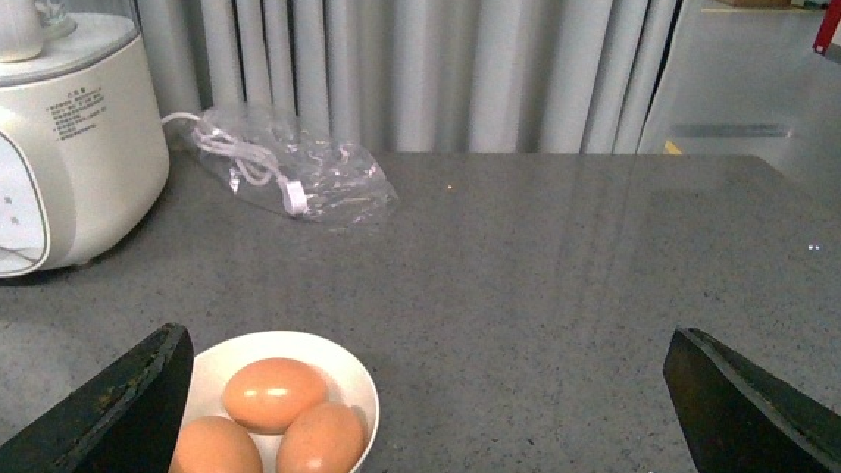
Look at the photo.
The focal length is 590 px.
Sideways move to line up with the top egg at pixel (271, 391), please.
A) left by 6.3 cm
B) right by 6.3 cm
A) left by 6.3 cm
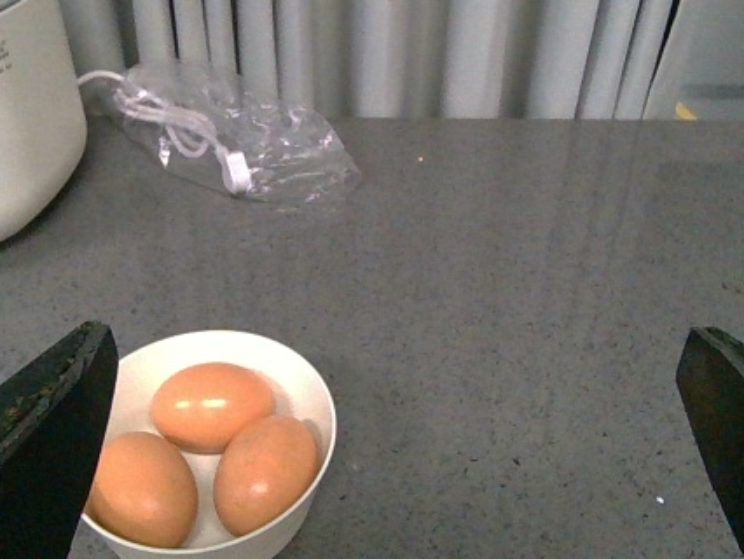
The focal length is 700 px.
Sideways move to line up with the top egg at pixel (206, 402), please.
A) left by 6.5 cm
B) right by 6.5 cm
A) left by 6.5 cm
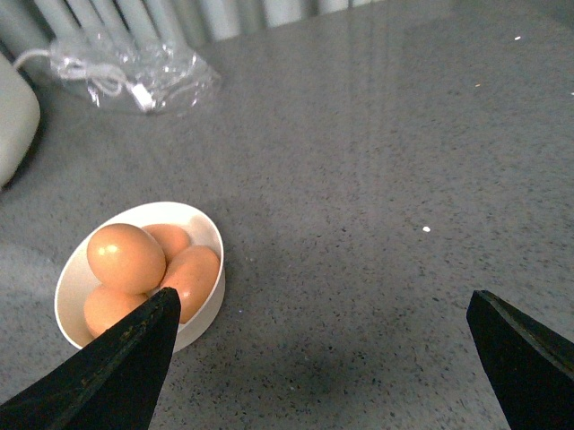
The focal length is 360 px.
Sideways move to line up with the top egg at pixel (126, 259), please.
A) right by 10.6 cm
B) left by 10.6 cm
B) left by 10.6 cm
